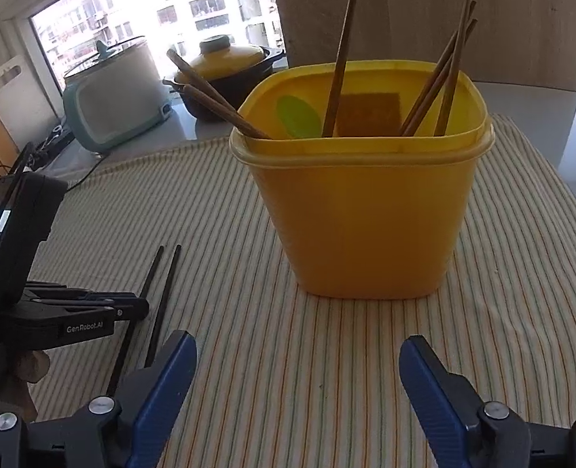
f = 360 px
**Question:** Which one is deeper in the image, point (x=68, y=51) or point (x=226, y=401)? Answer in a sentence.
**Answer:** Of the two, point (x=226, y=401) and point (x=68, y=51), the farther is point (x=68, y=51).

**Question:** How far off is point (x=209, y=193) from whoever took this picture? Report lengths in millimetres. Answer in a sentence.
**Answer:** The distance from the camera to point (x=209, y=193) is 390 mm.

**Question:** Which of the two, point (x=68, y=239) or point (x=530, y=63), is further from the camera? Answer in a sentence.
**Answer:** Between point (x=530, y=63) and point (x=68, y=239), the one that lies farther from the camera is point (x=530, y=63).

